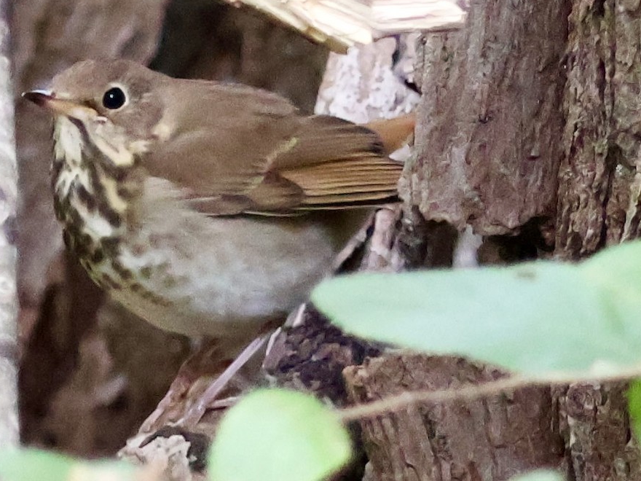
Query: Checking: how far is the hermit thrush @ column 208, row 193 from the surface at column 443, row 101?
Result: ~4.0 in
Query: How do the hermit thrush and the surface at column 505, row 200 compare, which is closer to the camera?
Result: the surface at column 505, row 200
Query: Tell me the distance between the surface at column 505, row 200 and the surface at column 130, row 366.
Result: ~10.3 in
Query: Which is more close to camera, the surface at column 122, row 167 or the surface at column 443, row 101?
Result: the surface at column 443, row 101
